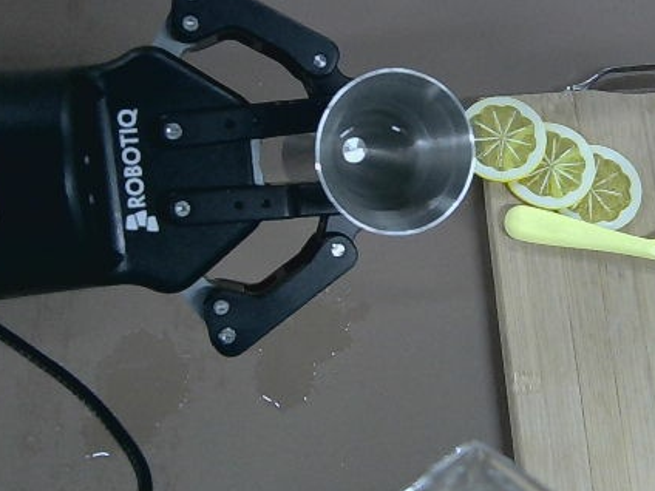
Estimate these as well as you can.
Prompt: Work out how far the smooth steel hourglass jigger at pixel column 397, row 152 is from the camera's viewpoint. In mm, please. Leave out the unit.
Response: 249

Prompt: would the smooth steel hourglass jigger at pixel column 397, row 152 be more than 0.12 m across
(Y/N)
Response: N

